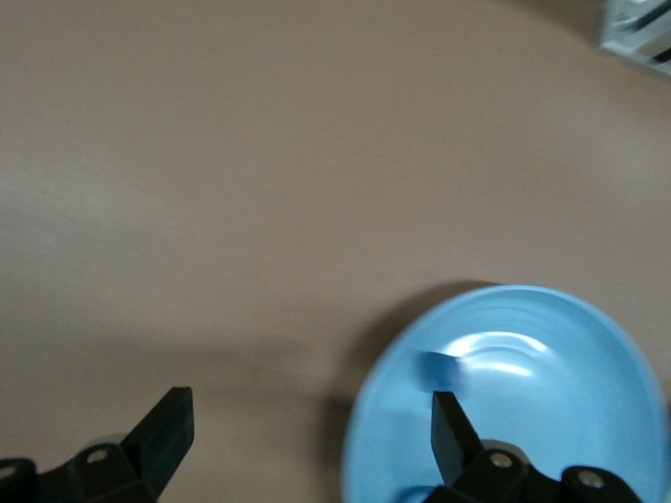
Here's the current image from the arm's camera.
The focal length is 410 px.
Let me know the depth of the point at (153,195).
Approx. 22.6 cm

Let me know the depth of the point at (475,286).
Approx. 25.8 cm

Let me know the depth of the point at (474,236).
Approx. 26.0 cm

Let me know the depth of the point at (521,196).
Approx. 26.7 cm

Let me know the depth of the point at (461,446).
Approx. 11.5 cm

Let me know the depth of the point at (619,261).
Approx. 27.9 cm

